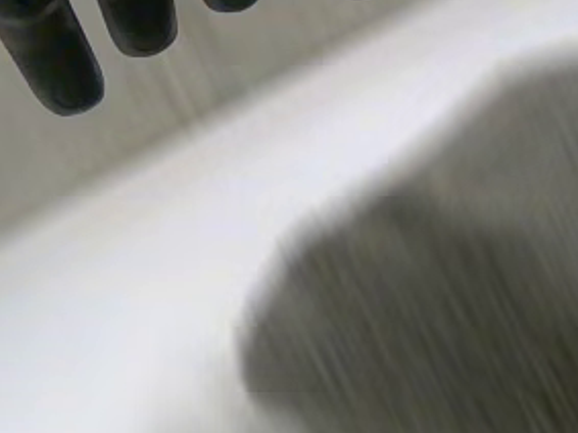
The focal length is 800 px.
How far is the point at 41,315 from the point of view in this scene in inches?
18.18

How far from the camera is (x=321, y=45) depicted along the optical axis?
2.393ft

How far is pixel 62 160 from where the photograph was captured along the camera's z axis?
2.195ft

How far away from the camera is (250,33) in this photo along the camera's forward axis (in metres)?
0.704

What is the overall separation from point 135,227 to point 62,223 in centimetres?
10.6

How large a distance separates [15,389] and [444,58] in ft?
1.116

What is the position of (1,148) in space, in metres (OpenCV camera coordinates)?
(-0.217, -0.050, 0.651)

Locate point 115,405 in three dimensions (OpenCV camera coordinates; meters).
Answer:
(-0.074, 0.082, 0.350)

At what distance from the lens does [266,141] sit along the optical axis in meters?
0.569

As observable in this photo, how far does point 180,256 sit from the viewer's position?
45.3 centimetres

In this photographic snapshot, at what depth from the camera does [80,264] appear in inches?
20.12

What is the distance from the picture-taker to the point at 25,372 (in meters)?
0.409

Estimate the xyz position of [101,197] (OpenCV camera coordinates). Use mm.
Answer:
(-140, -13, 634)

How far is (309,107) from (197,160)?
91 millimetres

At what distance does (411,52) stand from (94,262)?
274 millimetres

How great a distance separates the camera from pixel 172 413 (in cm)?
33.2
